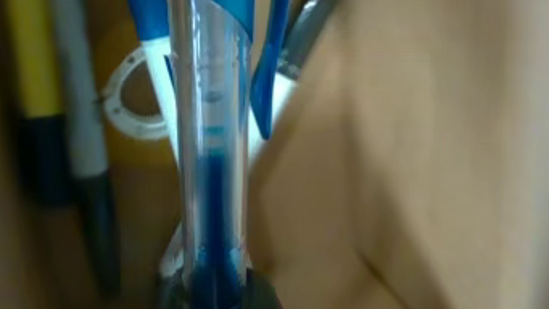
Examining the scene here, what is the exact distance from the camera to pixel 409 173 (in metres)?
0.187

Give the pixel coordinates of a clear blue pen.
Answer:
[198, 65]

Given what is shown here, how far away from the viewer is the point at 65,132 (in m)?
0.176

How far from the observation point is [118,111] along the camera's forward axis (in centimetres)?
18.8

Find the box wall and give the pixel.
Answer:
(466, 65)

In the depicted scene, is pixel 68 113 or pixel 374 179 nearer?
pixel 68 113

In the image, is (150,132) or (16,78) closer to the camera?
(16,78)

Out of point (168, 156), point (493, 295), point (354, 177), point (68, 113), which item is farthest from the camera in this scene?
point (354, 177)

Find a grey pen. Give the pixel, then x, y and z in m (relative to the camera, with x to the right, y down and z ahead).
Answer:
(82, 105), at (-0.068, -0.017, 0.178)

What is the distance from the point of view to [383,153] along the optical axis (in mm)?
204

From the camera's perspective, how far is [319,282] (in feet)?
0.805

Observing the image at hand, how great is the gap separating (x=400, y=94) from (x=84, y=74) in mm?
110

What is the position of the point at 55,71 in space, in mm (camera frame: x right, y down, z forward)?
(-74, -28, 168)

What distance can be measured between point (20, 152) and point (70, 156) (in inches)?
0.69

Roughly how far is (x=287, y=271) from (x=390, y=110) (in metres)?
0.093

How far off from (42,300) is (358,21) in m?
0.158

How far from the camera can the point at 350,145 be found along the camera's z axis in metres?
0.231

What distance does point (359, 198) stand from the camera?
0.768 feet

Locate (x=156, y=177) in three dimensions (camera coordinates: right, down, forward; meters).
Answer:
(-0.047, 0.009, 0.206)

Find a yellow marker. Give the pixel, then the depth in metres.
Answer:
(23, 0), 0.155 metres

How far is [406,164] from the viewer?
18.9 cm
